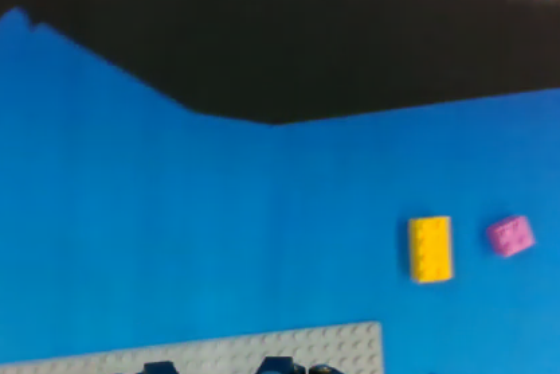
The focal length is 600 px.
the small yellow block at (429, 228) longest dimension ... 33 mm
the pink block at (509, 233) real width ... 20 mm
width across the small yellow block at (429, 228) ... 20 mm
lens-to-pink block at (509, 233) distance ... 316 mm
